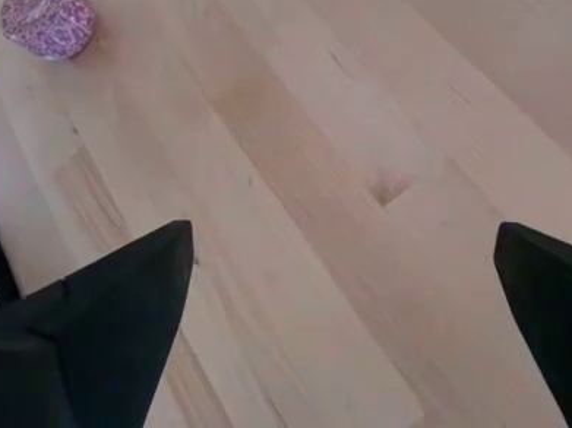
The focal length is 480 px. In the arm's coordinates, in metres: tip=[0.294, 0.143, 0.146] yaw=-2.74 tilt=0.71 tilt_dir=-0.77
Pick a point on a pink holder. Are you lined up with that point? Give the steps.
Pink holder: pixel (49, 16)
Going straight down, the gripper lands at: (420, 279)
Error right in the picture: about -0.243 m
Error up in the picture: about 0.183 m
Picture right, in the arm's axes = (cos(yaw), sin(yaw)) = (cos(-2.74), sin(-2.74)) = (-0.920, -0.391)
Picture up, in the arm's axes = (-sin(yaw), cos(yaw)) = (0.391, -0.920)
Move = error right * picture right + error up * picture up = -0.243 * (-0.920, -0.391) + 0.183 * (0.391, -0.920) = (0.295, -0.073) m
Goal = tip + move = (0.294, 0.143) + (0.295, -0.073) = (0.589, 0.070) m
Length of the move = sqrt(0.295^2 + (-0.073)^2) = 0.304 m
Lined up (within 0.02 m)? 0.304 >= 0.02, so no
